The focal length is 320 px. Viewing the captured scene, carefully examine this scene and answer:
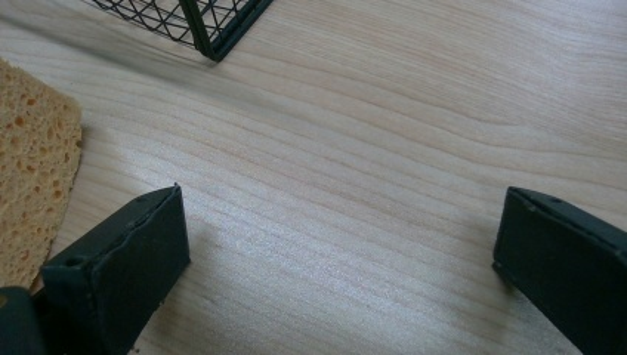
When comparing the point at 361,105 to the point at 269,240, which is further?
the point at 361,105

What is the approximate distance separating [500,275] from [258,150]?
86mm

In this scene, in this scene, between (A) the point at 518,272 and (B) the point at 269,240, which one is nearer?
(A) the point at 518,272

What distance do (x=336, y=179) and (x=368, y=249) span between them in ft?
0.083

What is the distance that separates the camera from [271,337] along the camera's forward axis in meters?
0.087

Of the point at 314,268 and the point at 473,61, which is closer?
the point at 314,268

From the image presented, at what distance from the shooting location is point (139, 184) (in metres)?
0.108

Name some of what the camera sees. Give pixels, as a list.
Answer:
- basket (215,30)

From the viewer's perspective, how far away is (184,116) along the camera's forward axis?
0.120 metres

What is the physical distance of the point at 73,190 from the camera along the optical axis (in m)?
0.107

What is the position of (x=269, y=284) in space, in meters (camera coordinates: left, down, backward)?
(0.012, 0.031, -0.093)

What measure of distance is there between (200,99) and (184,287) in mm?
69

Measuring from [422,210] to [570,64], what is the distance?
0.096m

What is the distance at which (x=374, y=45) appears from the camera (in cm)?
13.7

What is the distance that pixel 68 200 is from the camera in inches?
4.13

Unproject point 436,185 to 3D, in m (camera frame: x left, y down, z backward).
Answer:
(-0.041, 0.003, -0.107)

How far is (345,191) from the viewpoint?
4.18 inches

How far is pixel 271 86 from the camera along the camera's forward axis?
127mm
